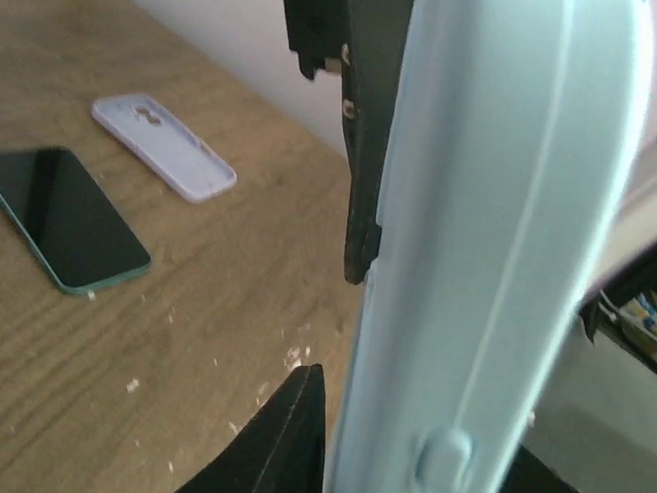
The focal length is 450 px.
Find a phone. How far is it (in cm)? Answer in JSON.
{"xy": [77, 234], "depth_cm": 35.1}
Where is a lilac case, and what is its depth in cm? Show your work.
Pixel: (135, 119)
Opposite edges: (112, 97), (219, 193)
Span in pixels = sqrt((219 - 112)^2 + (193 - 97)^2) = 144 px
True span: about 16.3 cm
Distance from the camera = focal length * true span / span in pixels = 450 * 16.3 / 144 = 50.9 cm
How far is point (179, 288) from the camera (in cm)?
37.8
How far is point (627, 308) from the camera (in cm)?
92.4
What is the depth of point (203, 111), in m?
0.581
